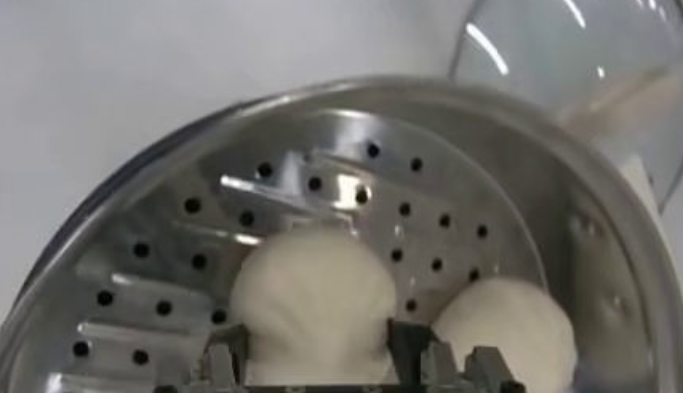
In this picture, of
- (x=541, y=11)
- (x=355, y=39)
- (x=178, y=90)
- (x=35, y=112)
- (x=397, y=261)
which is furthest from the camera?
(x=541, y=11)

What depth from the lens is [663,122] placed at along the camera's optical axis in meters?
0.54

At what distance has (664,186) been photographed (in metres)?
0.55

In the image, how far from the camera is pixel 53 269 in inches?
5.84

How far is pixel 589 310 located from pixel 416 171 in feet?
0.37

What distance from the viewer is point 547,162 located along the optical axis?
0.768ft

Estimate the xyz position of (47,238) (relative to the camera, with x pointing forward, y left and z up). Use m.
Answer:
(0.327, 0.192, -0.027)

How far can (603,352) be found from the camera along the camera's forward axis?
273 millimetres

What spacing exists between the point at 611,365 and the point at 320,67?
0.871 feet

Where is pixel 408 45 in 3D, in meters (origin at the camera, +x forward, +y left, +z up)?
(0.424, -0.052, 0.118)

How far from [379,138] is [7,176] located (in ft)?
0.78

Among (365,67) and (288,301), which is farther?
(365,67)

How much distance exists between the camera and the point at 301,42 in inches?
15.29

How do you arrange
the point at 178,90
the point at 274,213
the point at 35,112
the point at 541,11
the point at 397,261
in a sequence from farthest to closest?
the point at 541,11, the point at 178,90, the point at 35,112, the point at 397,261, the point at 274,213

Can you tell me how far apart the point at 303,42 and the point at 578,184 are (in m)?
0.23

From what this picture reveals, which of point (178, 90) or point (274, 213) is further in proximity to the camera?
point (178, 90)

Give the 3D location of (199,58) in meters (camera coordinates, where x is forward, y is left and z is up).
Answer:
(0.359, 0.099, 0.095)

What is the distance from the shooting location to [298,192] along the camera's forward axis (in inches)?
9.41

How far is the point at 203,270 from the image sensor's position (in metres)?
0.22

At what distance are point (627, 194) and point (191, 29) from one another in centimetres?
28.0

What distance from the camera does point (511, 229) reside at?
11.38 inches

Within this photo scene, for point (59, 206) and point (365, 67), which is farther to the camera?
point (365, 67)
